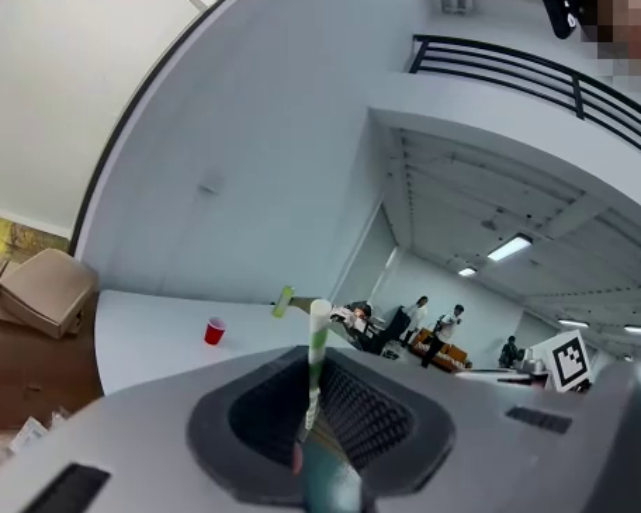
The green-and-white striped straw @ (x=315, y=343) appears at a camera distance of 9.4 centimetres.
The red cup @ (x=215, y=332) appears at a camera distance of 62.1 centimetres.
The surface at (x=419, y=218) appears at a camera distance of 413.2 centimetres.
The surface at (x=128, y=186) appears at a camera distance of 51.3 centimetres.
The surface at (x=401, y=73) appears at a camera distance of 136.9 centimetres.
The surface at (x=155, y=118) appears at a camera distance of 48.5 centimetres.
